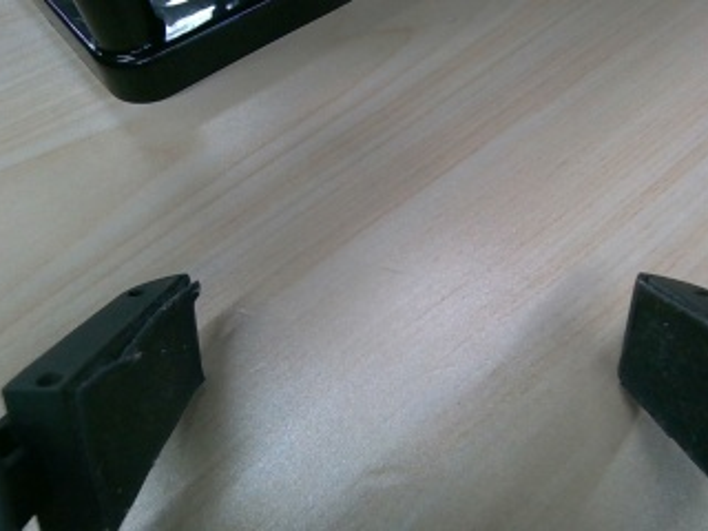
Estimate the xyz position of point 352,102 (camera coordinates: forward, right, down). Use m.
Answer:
(0.134, 0.000, -0.045)

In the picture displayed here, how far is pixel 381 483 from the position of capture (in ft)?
0.297

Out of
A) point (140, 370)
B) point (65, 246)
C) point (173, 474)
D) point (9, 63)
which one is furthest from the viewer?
point (9, 63)

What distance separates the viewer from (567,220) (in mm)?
116

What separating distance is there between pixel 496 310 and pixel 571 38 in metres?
0.096

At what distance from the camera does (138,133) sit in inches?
5.10

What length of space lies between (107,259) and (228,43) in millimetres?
70

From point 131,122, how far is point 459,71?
9.3 cm

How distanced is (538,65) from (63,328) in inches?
5.64

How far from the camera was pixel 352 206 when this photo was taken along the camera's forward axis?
0.118 meters

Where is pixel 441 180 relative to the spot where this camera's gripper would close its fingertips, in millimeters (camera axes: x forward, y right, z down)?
(9, 10, -29)

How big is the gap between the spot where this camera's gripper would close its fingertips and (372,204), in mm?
24

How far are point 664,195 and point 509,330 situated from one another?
57 mm

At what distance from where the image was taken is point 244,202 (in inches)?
4.69

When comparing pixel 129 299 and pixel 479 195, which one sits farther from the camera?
pixel 479 195

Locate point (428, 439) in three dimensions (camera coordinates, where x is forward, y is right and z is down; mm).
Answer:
(94, 15, 34)

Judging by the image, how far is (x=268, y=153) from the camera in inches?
4.97

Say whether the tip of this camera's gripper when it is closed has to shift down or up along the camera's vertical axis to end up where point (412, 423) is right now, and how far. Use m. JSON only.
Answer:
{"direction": "down", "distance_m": 0.024}

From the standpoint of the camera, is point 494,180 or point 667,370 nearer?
point 667,370

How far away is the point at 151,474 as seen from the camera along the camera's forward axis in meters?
0.091

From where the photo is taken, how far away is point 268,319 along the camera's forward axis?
105 millimetres

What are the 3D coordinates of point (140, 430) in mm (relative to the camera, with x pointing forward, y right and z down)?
(68, -30, 23)

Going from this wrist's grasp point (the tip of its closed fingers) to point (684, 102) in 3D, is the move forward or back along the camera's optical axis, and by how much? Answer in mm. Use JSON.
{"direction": "forward", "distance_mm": 20}

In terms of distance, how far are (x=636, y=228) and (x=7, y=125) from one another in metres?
0.166

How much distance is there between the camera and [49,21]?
0.494ft

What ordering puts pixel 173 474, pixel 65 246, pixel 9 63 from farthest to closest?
pixel 9 63
pixel 65 246
pixel 173 474

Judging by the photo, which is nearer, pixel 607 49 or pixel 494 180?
pixel 494 180
